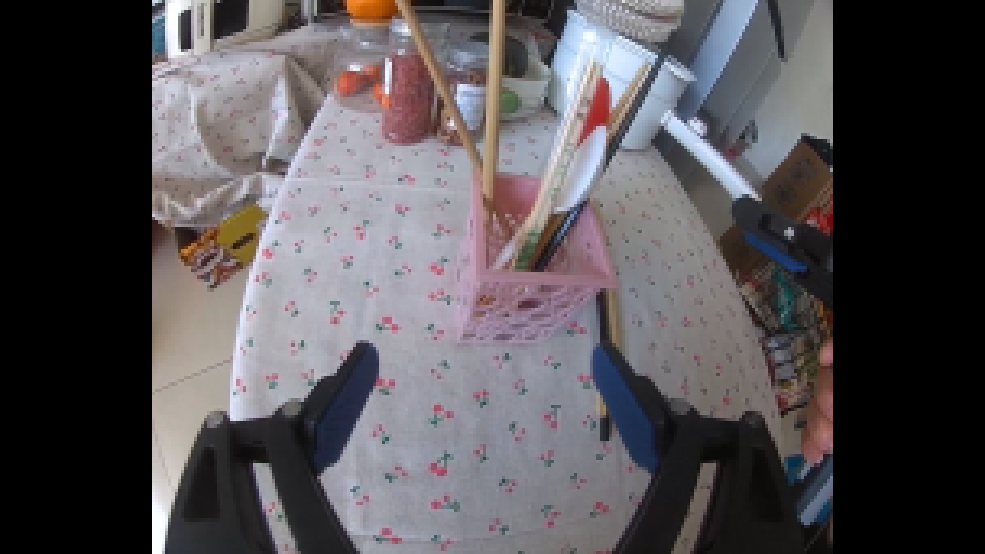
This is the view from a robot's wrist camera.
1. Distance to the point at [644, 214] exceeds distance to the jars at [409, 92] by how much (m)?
~0.107 m
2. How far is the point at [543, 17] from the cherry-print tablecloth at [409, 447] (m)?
~0.707 m
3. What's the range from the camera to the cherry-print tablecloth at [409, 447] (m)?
~0.166 m
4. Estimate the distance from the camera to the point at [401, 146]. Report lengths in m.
~0.304 m
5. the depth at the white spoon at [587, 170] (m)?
~0.144 m
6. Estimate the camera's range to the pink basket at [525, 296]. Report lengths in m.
~0.156 m
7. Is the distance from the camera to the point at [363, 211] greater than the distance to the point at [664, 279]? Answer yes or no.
No
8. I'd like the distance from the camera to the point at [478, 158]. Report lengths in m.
~0.151 m
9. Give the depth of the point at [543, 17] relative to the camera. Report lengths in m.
~0.431 m
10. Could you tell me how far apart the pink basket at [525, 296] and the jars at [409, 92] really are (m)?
~0.240 m
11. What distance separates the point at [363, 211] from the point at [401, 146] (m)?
~0.105 m
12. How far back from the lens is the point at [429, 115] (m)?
~0.291 m
